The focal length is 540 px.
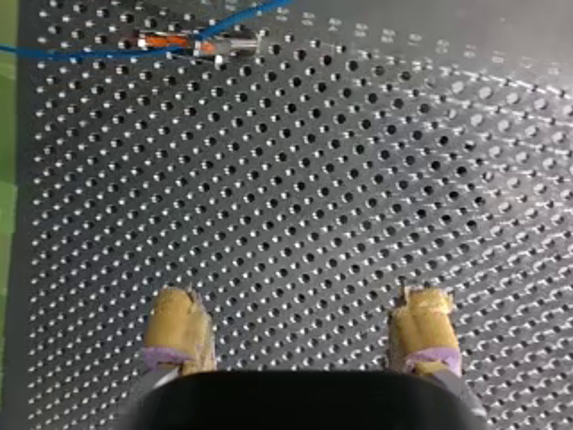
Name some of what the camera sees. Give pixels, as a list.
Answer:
- cable (92,56)

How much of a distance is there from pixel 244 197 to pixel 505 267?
22.1cm

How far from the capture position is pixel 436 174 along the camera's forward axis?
1.377ft

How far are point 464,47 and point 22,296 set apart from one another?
1.487ft

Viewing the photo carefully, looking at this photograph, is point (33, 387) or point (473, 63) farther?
point (33, 387)

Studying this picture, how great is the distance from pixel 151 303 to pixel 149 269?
0.034 metres

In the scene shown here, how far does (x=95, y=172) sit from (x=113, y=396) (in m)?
0.231

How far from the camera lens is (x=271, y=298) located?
47.8 centimetres

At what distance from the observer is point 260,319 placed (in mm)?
488

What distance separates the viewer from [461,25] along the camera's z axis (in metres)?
0.386

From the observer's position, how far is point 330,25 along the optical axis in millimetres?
403

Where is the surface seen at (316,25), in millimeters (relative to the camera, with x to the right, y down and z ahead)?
(22, -140, 405)

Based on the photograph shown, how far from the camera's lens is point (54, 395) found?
1.824ft

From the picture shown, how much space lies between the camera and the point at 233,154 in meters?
0.446

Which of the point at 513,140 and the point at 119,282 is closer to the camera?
the point at 513,140

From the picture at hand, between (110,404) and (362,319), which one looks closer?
(362,319)

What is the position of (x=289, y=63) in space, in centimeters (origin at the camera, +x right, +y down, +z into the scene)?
(0.2, -11.6, 41.6)

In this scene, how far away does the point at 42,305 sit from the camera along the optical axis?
52.6 cm
